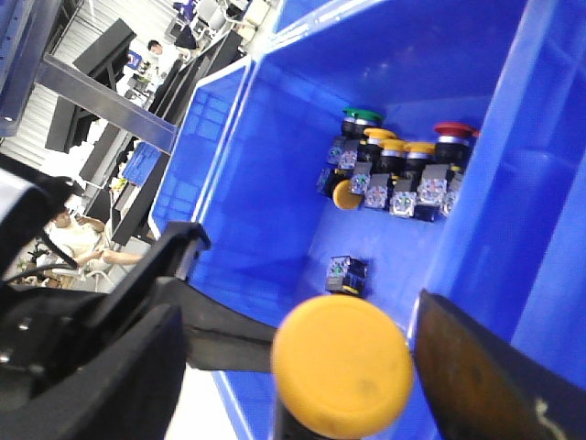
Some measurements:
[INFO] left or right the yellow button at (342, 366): right
